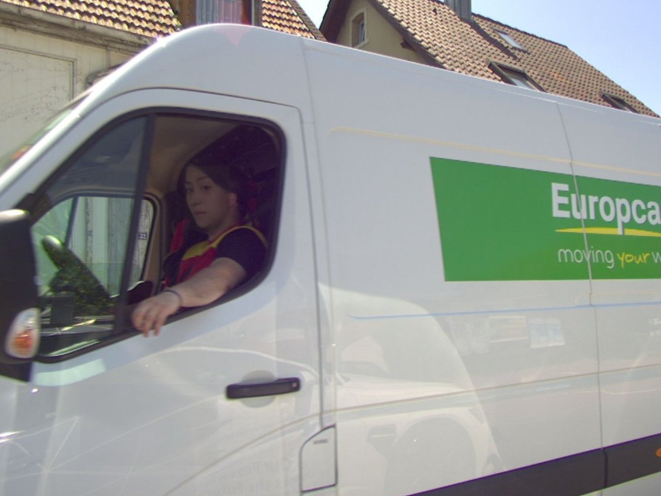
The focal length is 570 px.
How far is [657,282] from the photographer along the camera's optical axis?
124 inches

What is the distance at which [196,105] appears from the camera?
2.45m

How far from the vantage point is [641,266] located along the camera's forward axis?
3.10m

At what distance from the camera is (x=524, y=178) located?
108 inches

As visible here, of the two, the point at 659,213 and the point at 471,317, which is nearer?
the point at 471,317

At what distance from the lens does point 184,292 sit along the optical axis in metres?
1.45

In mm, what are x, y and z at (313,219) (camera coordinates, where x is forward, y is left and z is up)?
(2523, 78, 121)

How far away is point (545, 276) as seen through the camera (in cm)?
266

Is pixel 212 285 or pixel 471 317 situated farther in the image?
pixel 471 317

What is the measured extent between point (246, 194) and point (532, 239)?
1.39 metres

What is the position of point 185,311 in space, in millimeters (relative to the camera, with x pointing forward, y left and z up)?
(1479, 380, -158)

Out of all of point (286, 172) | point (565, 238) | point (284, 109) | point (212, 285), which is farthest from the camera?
point (565, 238)

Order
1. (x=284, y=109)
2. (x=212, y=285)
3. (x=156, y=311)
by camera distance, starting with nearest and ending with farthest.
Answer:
(x=212, y=285) < (x=156, y=311) < (x=284, y=109)

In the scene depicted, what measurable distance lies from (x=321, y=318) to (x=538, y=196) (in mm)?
1314

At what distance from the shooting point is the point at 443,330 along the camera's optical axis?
228 centimetres

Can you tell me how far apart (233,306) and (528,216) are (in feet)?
4.84

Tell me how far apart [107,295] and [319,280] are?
0.77 m

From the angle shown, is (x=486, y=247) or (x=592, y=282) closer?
(x=486, y=247)

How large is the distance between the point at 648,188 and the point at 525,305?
4.24ft

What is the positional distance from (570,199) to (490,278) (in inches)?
28.5

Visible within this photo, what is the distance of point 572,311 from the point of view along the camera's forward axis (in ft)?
8.91

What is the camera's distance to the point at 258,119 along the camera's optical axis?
6.69ft

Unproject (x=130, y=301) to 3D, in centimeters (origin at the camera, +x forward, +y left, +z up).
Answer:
(165, 58, -15)
